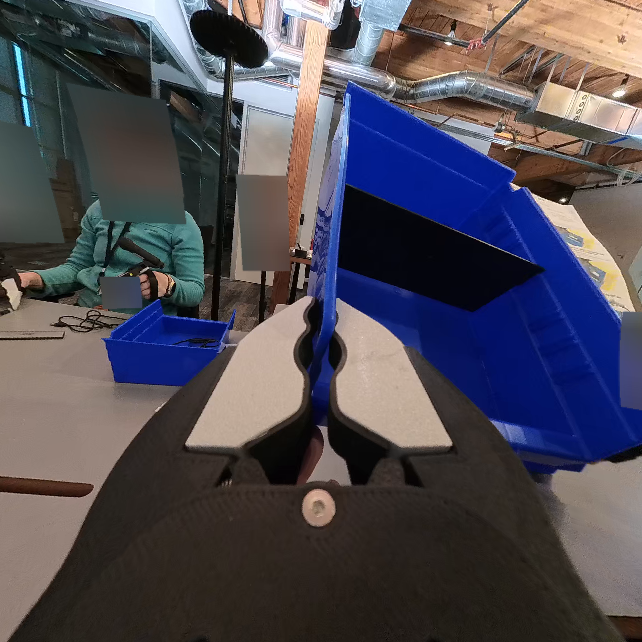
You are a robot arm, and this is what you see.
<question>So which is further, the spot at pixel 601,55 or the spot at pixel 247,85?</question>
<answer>The spot at pixel 247,85</answer>
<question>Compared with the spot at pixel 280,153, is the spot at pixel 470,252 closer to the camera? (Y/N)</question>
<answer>Y</answer>
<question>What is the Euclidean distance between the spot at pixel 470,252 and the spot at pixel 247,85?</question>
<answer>4.51 m</answer>
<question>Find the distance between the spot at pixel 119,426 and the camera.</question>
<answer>0.45 m</answer>
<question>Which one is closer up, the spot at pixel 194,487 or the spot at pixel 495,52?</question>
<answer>The spot at pixel 194,487</answer>
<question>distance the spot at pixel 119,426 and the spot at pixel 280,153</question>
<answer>4.19 m</answer>
